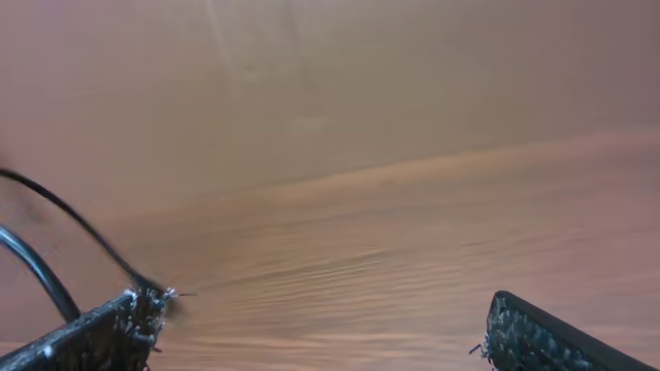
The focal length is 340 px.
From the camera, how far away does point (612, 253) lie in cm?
31.5

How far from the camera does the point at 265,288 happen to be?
1.331 ft

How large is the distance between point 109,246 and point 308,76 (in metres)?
0.500

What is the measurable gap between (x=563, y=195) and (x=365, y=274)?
26.6cm

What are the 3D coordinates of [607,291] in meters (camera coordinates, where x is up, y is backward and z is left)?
(-0.091, -0.282, -0.239)

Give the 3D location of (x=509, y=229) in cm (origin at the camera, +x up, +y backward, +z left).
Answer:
(-5.2, -38.2, -21.0)

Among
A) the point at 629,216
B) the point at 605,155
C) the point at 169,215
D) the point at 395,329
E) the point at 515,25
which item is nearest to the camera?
the point at 395,329

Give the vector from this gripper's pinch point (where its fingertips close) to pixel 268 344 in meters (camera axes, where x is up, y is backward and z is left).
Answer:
(-0.124, -0.234, 0.058)

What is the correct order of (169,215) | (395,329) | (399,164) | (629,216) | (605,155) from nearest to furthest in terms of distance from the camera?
(395,329), (629,216), (605,155), (399,164), (169,215)

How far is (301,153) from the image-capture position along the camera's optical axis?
66.3 cm

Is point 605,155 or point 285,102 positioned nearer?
point 605,155

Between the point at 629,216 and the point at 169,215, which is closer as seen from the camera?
the point at 629,216

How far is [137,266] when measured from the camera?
0.540m

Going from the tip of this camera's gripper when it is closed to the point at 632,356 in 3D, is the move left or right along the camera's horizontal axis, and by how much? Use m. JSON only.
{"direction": "right", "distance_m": 0.215}

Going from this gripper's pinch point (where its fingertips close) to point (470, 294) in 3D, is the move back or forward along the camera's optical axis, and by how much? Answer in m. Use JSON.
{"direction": "forward", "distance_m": 0.223}

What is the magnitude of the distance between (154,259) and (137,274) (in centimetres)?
3.6

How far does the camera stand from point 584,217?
36.7cm

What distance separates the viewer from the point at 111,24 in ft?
2.056

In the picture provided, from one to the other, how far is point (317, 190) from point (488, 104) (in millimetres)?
326

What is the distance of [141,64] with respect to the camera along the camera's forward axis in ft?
2.132

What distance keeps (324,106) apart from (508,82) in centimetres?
30.8

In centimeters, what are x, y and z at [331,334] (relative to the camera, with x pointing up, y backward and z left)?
(-14.4, -31.9, -0.4)

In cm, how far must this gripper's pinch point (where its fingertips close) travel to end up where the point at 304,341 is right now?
25.4

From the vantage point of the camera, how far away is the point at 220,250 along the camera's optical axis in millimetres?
513

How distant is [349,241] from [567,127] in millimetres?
414

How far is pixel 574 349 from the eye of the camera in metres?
0.063

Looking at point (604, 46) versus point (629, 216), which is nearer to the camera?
point (629, 216)
